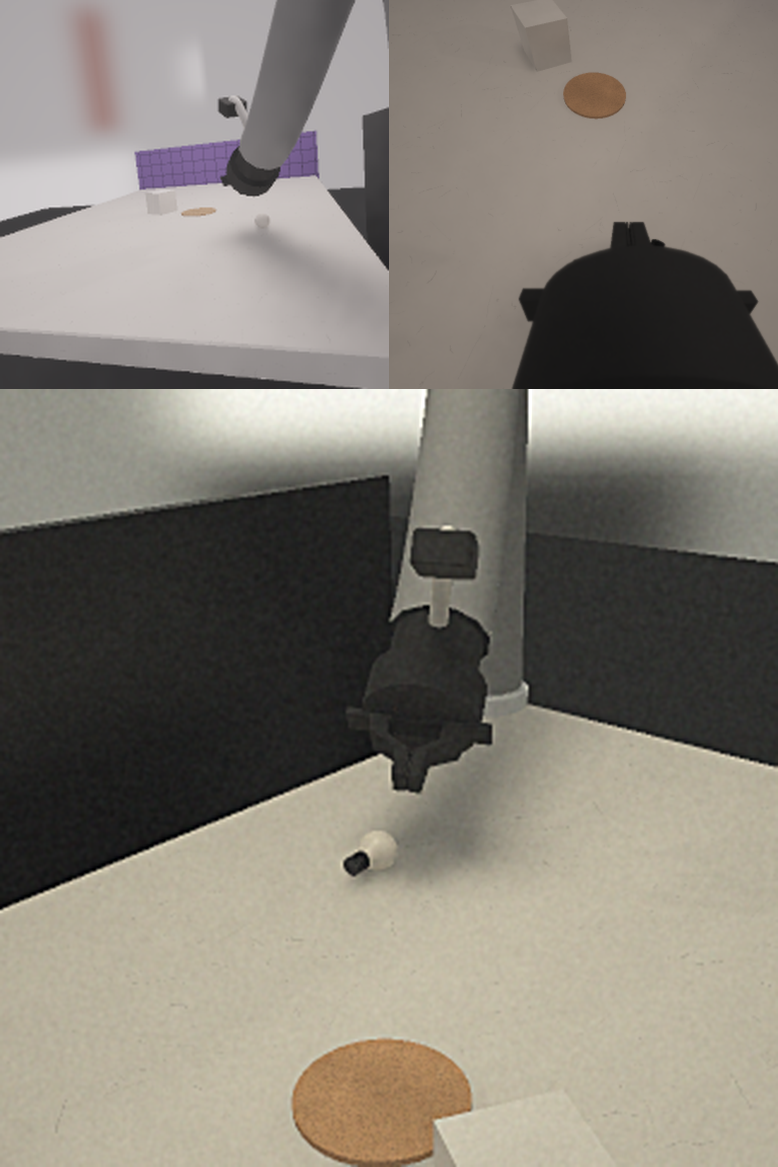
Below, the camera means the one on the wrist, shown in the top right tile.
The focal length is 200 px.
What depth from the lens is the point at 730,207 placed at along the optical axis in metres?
0.21

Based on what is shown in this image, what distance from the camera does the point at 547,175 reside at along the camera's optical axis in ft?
0.80

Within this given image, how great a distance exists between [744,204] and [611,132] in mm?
183

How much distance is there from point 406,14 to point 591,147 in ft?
1.39

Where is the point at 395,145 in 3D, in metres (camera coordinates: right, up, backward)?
(-0.219, 0.059, -0.274)

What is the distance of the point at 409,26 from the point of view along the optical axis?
380 millimetres

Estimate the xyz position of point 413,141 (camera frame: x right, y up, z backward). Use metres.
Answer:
(-0.201, 0.064, -0.275)

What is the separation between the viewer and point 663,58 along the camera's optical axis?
326 millimetres

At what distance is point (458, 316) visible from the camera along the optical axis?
0.19m

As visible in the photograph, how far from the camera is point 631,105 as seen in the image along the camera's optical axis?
0.28 meters

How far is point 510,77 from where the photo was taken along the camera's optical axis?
318 millimetres

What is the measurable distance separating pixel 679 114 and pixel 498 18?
1.195 ft

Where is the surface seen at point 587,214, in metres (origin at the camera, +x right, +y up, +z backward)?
(0.006, -0.021, -0.221)

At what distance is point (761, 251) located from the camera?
19.1 cm

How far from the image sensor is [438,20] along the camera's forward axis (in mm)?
386

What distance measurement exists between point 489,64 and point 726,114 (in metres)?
0.36
